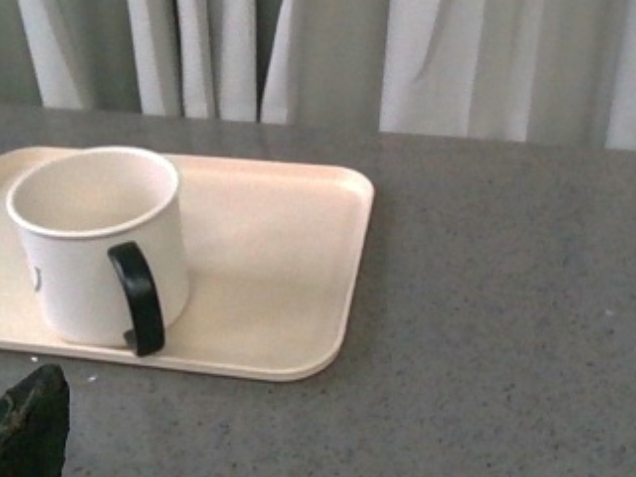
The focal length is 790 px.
### How far from the camera would you say the mug seen at (96, 213) is in mm? Format: JSON
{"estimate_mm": 496}

### What's the lateral misalignment of the mug seen at (96, 213) relative to the jaws in mm? Format: JSON Use signs: + is right.
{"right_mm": -157}

